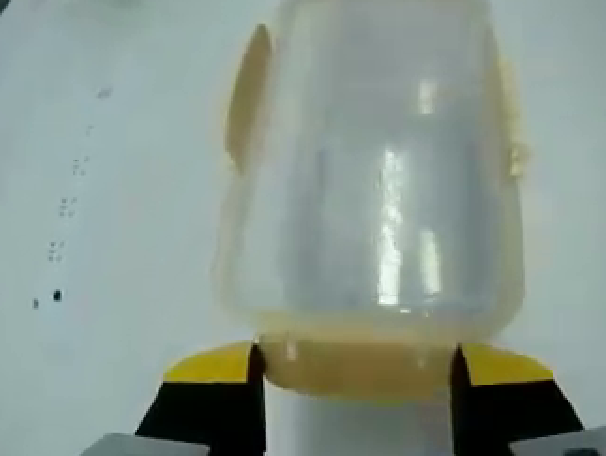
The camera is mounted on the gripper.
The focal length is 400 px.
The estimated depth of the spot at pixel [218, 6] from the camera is 36.7 cm.
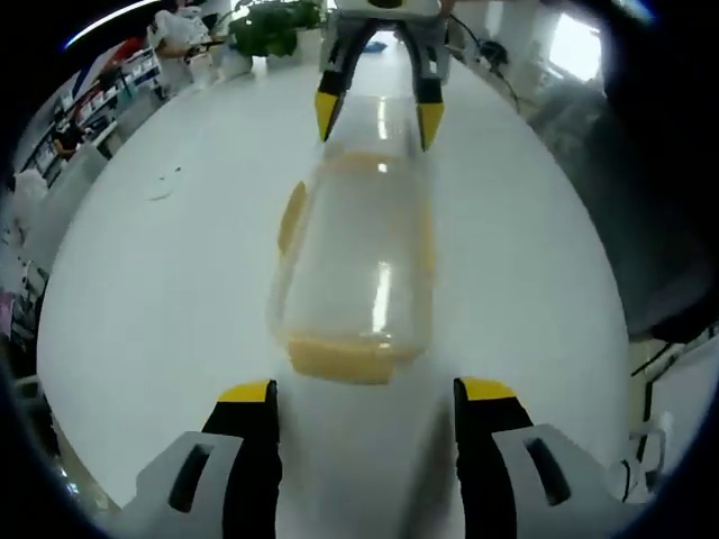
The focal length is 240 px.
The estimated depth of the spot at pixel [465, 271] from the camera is 17.4 cm.
